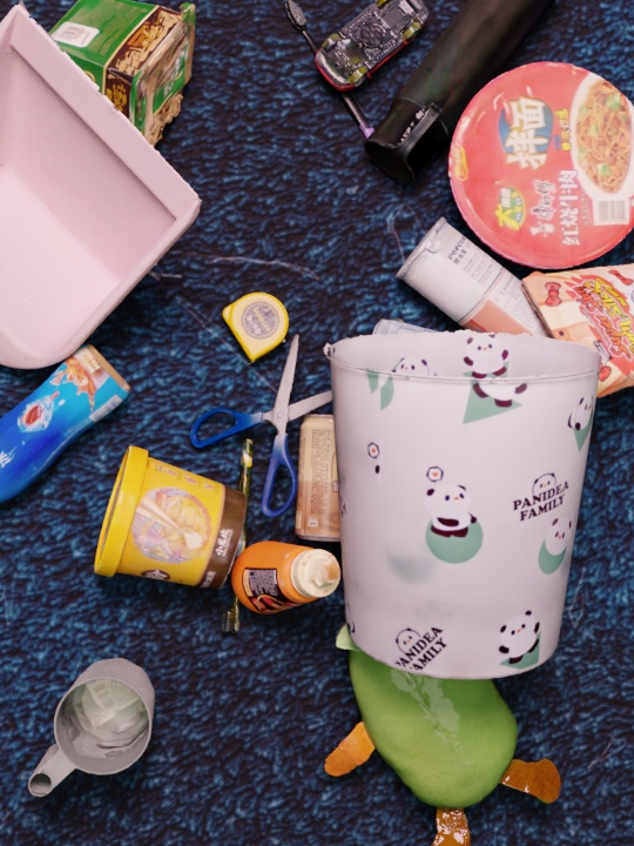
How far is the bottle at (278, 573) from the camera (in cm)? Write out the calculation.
Endpoints: (230, 577), (340, 577)
True size ≈ 9.8 cm
Apparent size = 340 - 230 = 110 px
Focal length ≈ 1080 px
Distance = focal length · true size / apparent size = 1080 · 9.8 / 110 = 96.2 cm
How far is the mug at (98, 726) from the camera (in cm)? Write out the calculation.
Endpoints: (97, 661), (46, 795)
True size ≈ 12.9 cm
Apparent size = √((97 - 46)² + (795 - 661)²) = 143 px
Distance = focal length · true size / apparent size = 1080 · 12.9 / 143 = 97.4 cm
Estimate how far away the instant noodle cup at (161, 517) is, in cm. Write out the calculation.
Endpoints: (107, 505), (244, 545)
True size ≈ 12.9 cm
Apparent size = √((244 - 107)² + (545 - 505)²) = 143 px
Distance = focal length · true size / apparent size = 1080 · 12.9 / 143 = 97.4 cm
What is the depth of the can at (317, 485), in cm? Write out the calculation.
Endpoints: (317, 414), (317, 541)
True size ≈ 11.9 cm
Apparent size = 541 - 414 = 127 px
Distance = focal length · true size / apparent size = 1080 · 11.9 / 127 = 101.2 cm
